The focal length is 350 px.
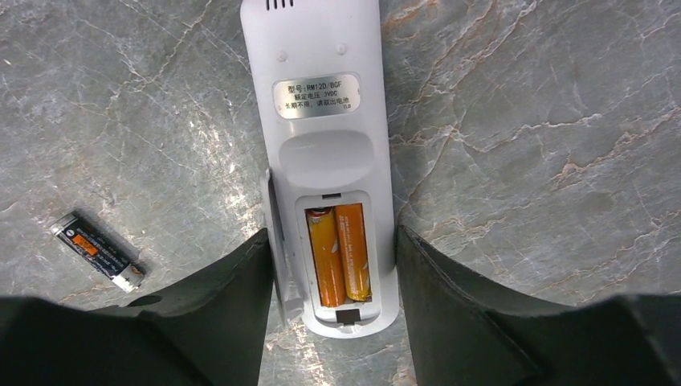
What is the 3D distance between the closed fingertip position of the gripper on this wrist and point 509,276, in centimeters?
8.7

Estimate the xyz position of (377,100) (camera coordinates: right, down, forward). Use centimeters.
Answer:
(1.3, -3.0, 11.3)

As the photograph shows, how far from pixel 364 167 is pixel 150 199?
9.5cm

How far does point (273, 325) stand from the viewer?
174 millimetres

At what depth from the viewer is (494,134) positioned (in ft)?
0.45

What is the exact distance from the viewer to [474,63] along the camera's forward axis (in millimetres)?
128

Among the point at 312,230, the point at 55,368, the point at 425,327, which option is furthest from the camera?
the point at 312,230

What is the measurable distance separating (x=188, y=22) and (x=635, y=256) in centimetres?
21.6

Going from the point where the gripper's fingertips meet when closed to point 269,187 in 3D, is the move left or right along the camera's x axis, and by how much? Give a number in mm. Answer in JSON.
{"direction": "left", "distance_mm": 23}

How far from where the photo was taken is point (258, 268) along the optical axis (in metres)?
0.11

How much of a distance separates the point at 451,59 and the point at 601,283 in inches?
5.21

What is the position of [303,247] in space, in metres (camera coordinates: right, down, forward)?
(-0.013, 0.020, 0.129)

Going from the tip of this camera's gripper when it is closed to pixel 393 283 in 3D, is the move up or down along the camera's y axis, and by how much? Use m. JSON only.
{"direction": "down", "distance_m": 0.019}

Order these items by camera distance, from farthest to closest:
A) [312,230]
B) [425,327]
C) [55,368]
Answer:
[312,230], [425,327], [55,368]

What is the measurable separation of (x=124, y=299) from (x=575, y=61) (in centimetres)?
22.1

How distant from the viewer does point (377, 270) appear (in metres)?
0.14

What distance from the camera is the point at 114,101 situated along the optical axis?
0.13 metres

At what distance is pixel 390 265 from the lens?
0.14 m

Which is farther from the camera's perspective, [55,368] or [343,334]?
[343,334]

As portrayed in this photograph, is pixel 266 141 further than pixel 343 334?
No

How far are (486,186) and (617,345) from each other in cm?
11.8

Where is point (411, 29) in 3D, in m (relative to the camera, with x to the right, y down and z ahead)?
(0.026, -0.059, 0.124)

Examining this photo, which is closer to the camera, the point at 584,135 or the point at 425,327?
the point at 425,327

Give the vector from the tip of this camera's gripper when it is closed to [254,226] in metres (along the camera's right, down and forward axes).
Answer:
(-0.036, -0.003, 0.003)

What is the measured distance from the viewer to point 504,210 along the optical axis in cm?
15.1

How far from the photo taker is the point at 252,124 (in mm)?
136

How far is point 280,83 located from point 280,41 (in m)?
0.01
